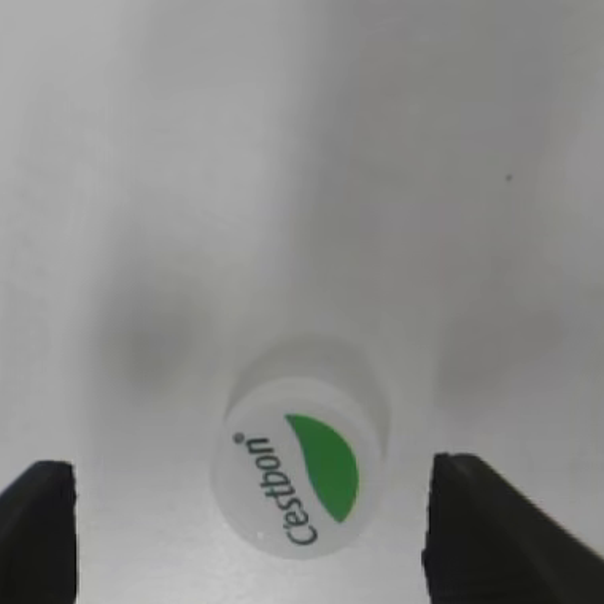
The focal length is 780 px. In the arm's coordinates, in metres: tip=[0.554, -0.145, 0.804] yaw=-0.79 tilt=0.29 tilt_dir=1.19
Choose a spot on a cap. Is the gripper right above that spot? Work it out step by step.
Cap: pixel (301, 461)
Going straight down, the gripper lands at: (267, 464)
Offset right in the image ≈ 0.006 m
Offset up in the image ≈ 0.001 m
Image right, in the arm's axes = (cos(yaw), sin(yaw)) = (cos(-0.79), sin(-0.79)) = (0.704, -0.710)
Image up, in the arm's axes = (-sin(yaw), cos(yaw)) = (0.710, 0.704)
Move = offset right × image right + offset up × image up = 0.006 × (0.704, -0.710) + 0.001 × (0.710, 0.704) = (0.005, -0.004) m
Target = tip + move = (0.554, -0.145) + (0.005, -0.004) = (0.559, -0.149) m
Length of the move = √(0.005² + (-0.004)²) = 0.006 m
Lined up (within 0.02 m)? 0.006 < 0.02, so yes
